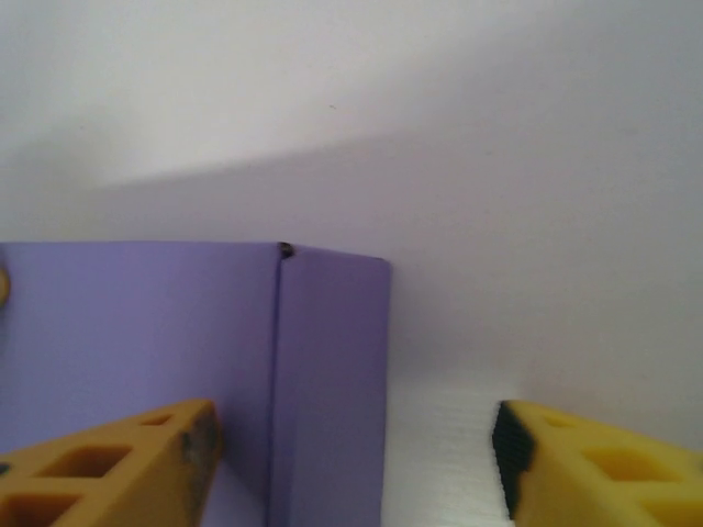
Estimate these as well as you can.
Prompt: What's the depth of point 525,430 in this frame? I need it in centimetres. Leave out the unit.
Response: 8.0

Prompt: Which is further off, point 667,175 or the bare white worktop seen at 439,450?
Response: bare white worktop seen at 439,450

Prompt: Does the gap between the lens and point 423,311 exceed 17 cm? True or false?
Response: False.

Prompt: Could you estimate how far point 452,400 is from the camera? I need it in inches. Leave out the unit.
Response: 4.3

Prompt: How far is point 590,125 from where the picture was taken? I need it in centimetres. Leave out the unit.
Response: 9.6

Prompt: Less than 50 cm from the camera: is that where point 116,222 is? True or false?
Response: True.

